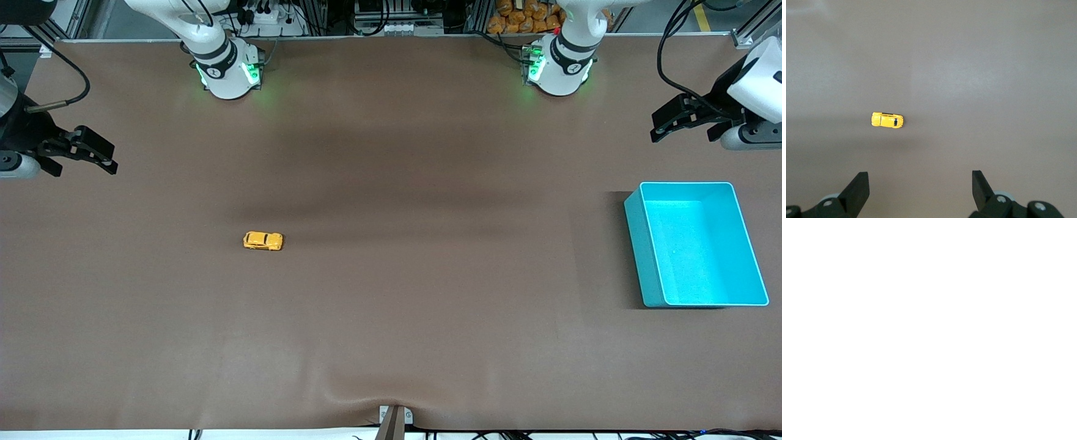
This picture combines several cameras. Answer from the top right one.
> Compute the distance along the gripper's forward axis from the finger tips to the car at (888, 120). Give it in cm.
40.6 cm.
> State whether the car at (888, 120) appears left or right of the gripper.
Left.
